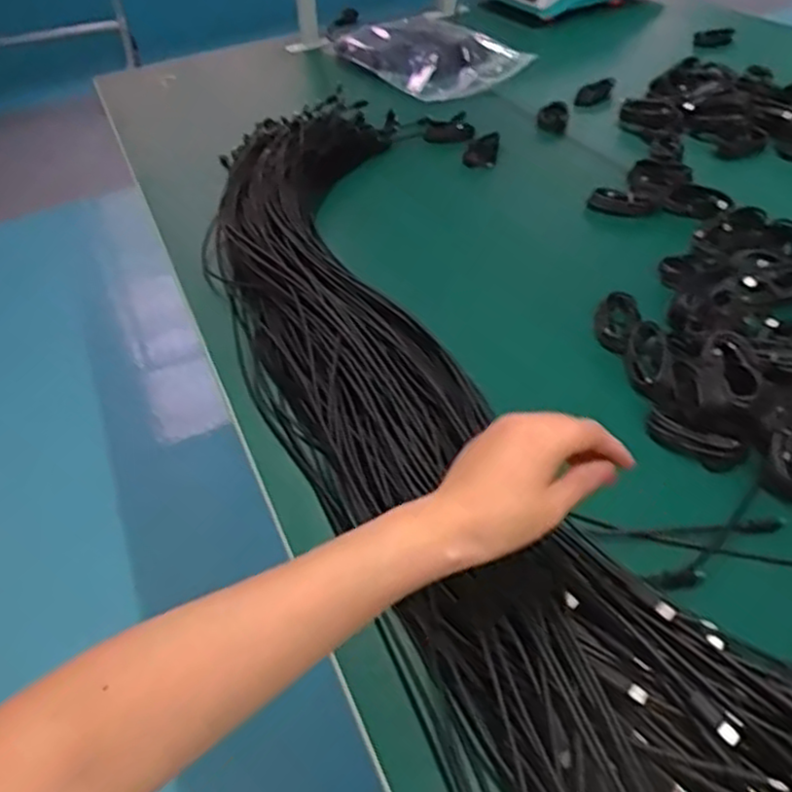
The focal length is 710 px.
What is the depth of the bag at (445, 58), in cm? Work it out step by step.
Edges: (332, 41), (534, 59)
True size ≈ 38.1 cm
Size in the image = √((534 - 332)² + (59 - 41)²) = 203 px
Distance = focal length × true size / size in the image = 710 × 38.1 / 203 = 133.3 cm
